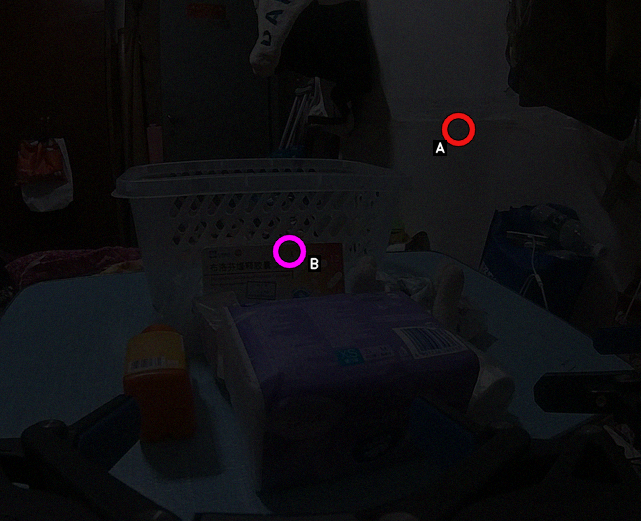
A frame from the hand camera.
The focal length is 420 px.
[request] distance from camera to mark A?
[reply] 111.4cm.
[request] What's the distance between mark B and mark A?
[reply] 94.9cm.
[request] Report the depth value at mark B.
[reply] 35.2cm.
